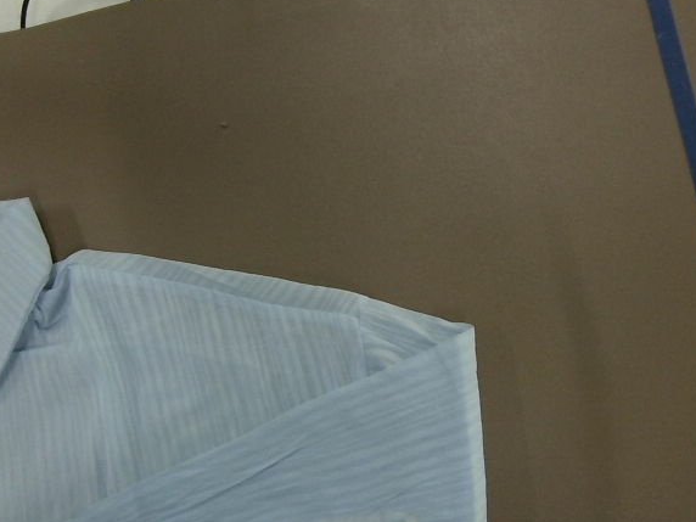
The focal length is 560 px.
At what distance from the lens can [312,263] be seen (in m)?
0.27

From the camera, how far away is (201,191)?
283 millimetres

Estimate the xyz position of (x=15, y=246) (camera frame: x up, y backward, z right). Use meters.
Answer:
(0.007, -0.281, -0.164)

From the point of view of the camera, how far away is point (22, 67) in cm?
30.4

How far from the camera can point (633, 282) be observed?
250mm

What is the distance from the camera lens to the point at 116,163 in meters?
0.29

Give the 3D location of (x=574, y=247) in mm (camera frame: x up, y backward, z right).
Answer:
(6, -255, 104)

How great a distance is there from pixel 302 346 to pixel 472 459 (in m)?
0.09

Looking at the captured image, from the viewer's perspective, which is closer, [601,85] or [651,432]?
[651,432]

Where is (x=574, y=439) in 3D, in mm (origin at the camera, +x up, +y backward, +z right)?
(-79, -245, 100)

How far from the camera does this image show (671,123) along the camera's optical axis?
0.26 m

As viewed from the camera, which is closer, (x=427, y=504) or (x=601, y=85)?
(x=427, y=504)

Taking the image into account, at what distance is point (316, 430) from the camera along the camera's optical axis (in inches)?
10.13

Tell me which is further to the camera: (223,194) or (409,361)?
(223,194)

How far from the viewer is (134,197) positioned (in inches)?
11.29

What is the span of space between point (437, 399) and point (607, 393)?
0.248 feet

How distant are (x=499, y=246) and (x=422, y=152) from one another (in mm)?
58

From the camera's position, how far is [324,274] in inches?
10.61

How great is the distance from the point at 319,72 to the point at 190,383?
0.17m

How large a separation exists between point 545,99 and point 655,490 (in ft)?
0.60

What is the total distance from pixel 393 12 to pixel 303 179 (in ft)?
0.31
